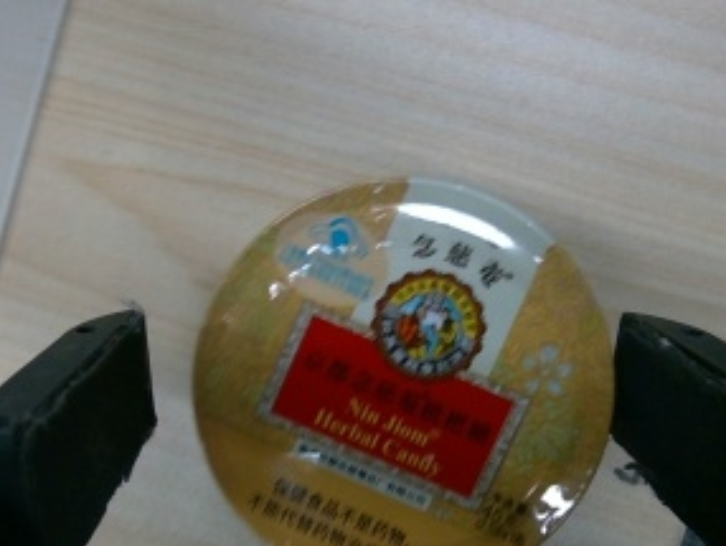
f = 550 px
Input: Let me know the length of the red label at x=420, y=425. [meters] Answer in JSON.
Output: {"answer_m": 0.037}
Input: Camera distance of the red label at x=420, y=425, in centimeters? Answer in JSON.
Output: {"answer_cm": 9.2}
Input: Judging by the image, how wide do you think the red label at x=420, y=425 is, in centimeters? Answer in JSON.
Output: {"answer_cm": 1.5}
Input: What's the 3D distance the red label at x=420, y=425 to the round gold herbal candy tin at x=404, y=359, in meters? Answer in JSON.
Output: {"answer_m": 0.011}
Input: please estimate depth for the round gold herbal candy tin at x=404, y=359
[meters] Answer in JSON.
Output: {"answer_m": 0.091}
